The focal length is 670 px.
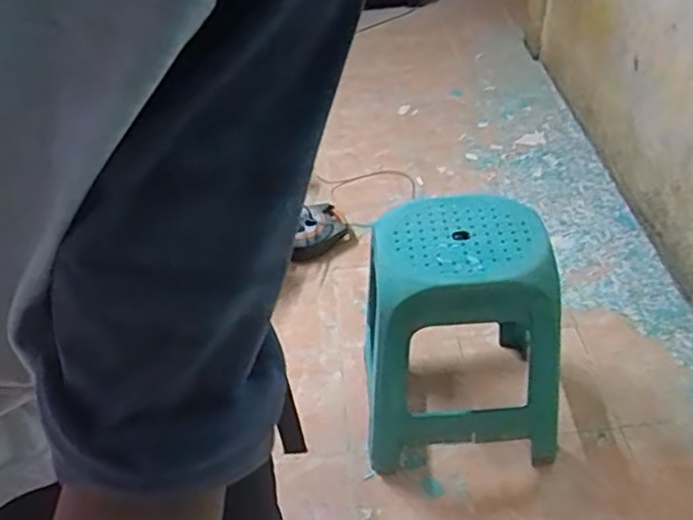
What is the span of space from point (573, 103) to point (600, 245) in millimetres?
551

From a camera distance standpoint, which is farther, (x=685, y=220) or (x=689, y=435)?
(x=685, y=220)

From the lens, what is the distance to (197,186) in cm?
20.6

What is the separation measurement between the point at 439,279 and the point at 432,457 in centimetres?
45.6

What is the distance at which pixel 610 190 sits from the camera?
1883 millimetres

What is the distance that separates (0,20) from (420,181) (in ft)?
6.175

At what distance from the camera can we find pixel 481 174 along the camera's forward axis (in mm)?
2034

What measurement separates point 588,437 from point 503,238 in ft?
1.825

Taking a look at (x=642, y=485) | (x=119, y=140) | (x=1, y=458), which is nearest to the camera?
(x=119, y=140)

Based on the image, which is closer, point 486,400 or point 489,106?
point 486,400

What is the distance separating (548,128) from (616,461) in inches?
44.02

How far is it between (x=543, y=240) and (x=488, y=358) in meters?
0.497

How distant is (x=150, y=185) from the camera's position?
0.201m

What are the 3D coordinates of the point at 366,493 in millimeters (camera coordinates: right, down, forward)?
(40, 480, 1374)

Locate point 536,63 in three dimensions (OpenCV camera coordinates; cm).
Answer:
(65.4, -67.5, 230.2)

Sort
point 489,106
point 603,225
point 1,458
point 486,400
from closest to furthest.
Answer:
point 1,458, point 486,400, point 603,225, point 489,106

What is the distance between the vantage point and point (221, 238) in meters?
0.214

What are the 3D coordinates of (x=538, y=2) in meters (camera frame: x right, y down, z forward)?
(0.638, -0.856, 2.226)

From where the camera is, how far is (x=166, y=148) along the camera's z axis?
0.196 meters

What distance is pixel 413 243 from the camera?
3.829 feet

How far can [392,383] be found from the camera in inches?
47.46

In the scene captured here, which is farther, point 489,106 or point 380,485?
point 489,106

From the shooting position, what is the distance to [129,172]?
7.76 inches
